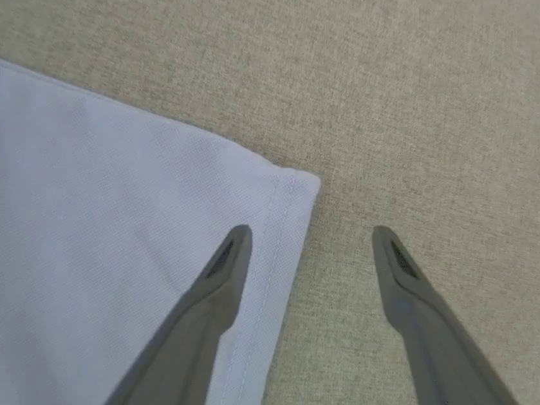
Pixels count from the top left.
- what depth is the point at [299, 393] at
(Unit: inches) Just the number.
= 5.5
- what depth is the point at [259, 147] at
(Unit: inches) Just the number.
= 5.6
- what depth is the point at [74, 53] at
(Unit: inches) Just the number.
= 5.3
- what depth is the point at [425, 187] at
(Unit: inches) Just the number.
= 6.1
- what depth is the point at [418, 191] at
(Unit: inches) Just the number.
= 6.1
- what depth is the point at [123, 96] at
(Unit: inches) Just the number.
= 5.3
